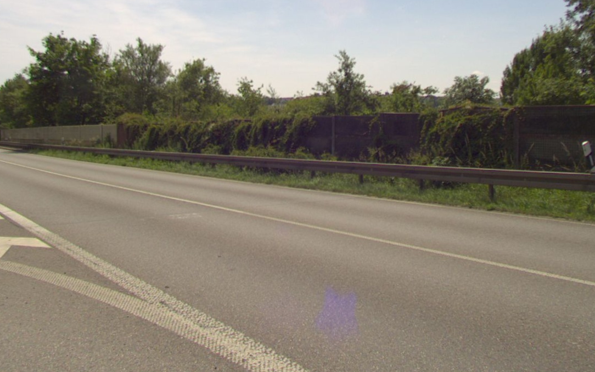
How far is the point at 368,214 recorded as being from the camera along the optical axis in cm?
1039

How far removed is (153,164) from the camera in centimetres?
2486

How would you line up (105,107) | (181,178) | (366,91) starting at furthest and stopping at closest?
1. (105,107)
2. (366,91)
3. (181,178)

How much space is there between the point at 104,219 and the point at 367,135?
28.0 ft

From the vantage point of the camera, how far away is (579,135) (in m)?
11.3

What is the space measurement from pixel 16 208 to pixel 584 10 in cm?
2151

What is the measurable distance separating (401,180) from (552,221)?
4725mm

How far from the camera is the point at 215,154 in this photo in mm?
21493

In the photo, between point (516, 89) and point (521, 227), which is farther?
point (516, 89)

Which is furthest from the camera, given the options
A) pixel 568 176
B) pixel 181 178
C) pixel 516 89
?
pixel 516 89

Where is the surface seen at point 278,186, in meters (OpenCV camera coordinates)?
(-0.59, -0.01, 16.26)

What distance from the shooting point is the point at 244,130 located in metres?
20.5

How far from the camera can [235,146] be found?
20.7 metres

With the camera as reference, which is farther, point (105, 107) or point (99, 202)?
point (105, 107)

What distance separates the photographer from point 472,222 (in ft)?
31.2

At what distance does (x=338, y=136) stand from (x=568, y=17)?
12.7m

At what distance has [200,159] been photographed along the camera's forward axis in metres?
21.1

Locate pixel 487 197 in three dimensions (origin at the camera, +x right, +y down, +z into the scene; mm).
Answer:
(3852, 208, 11397)

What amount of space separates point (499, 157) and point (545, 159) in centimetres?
103

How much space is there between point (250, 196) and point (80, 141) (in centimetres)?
2862

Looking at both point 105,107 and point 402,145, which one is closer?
point 402,145

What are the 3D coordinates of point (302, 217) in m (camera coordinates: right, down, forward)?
(0.08, 0.54, 9.98)

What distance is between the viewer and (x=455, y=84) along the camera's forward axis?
4512 centimetres
